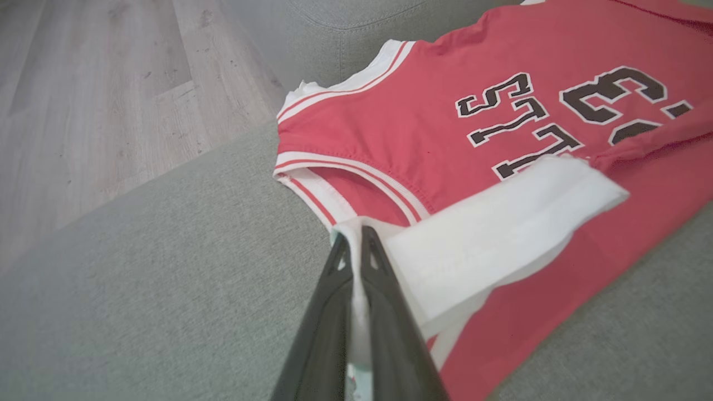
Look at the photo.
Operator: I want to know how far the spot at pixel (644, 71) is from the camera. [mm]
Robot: I'd say 202mm.
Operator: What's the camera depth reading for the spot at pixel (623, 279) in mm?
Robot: Approximately 141mm.
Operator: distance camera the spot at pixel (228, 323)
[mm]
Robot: I'd say 163mm.
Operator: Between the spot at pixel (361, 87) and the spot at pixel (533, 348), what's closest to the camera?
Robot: The nearer one is the spot at pixel (533, 348).
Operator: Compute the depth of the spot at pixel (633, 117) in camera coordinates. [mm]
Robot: I'd say 181mm.
